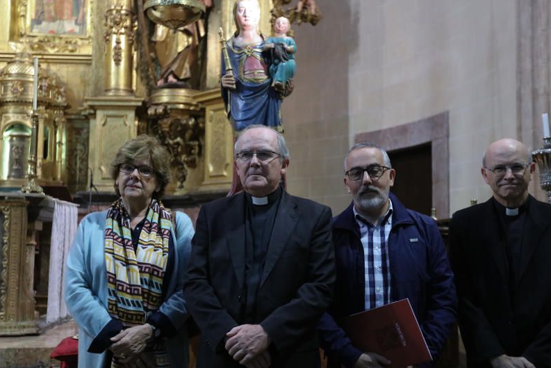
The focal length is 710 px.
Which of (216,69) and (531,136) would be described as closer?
(531,136)

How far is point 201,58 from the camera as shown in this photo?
8.72 m

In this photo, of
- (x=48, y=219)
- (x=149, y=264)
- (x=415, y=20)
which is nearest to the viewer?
(x=149, y=264)

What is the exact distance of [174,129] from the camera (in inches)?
337

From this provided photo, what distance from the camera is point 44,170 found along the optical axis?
8673 millimetres

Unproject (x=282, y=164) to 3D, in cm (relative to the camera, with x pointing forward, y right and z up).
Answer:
(254, 2, 7)

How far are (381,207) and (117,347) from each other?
1044mm

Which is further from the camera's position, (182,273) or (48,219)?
(48,219)

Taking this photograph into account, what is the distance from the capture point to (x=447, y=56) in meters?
7.70

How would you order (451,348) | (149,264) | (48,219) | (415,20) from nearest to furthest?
(149,264) → (451,348) → (48,219) → (415,20)

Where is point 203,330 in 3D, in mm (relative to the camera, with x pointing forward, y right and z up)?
(2270, -233, -470)

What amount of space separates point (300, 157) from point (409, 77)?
6.38 ft

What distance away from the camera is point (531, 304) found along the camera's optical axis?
101 inches

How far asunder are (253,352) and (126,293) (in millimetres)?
560

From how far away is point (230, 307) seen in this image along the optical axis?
2.32 metres

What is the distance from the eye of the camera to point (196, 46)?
340 inches

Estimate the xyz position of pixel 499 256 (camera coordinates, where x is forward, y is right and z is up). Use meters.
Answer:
(2.65, 0.84, -0.27)

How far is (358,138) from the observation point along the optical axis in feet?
29.0

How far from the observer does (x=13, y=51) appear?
359 inches

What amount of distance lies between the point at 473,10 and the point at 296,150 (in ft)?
10.4

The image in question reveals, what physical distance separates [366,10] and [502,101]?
2.81 metres

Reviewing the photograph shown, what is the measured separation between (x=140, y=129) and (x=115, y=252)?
21.1 ft

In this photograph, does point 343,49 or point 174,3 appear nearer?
point 174,3
